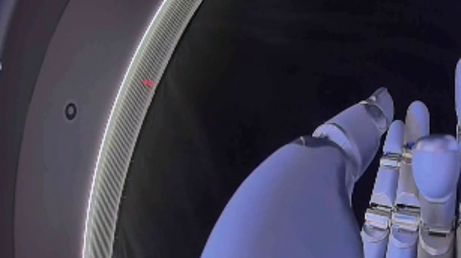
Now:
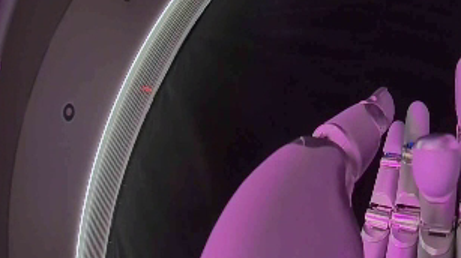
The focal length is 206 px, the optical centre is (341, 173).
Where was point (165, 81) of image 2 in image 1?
[166, 74]
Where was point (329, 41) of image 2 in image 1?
[330, 24]
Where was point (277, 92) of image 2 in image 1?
[278, 77]
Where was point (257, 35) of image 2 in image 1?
[257, 22]
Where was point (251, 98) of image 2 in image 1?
[253, 84]
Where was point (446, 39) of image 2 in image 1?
[448, 19]
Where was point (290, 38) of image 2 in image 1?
[290, 23]
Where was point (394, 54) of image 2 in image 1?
[395, 35]
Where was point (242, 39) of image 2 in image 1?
[242, 27]
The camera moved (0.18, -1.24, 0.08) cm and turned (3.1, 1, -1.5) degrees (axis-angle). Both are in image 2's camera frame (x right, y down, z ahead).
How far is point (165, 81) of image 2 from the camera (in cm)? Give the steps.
Match in image 1: (166, 74)
Lens distortion: too large to triangulate
Depth by eye ≈ 95.5 cm
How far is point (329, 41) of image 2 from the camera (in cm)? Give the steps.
Match in image 1: (330, 24)
Lens distortion: too large to triangulate
Depth by eye ≈ 71.7 cm
